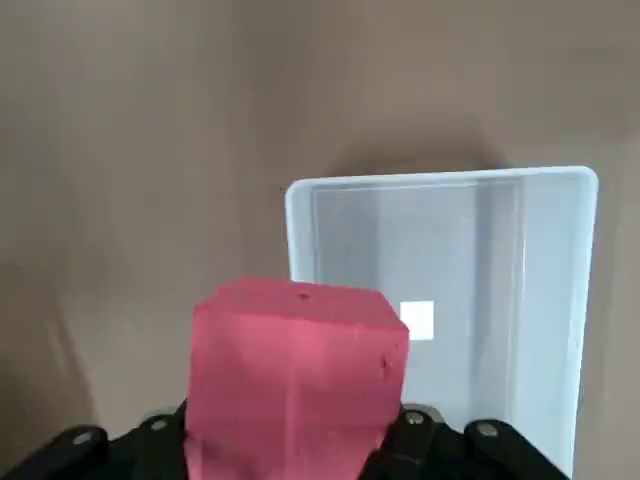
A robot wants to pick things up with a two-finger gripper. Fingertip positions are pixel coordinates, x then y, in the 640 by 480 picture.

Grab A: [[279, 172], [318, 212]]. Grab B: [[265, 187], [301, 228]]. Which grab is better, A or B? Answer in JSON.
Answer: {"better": "A", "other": "finger_hits_object"}

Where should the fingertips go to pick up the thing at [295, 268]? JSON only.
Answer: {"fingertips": [[283, 178], [313, 204]]}

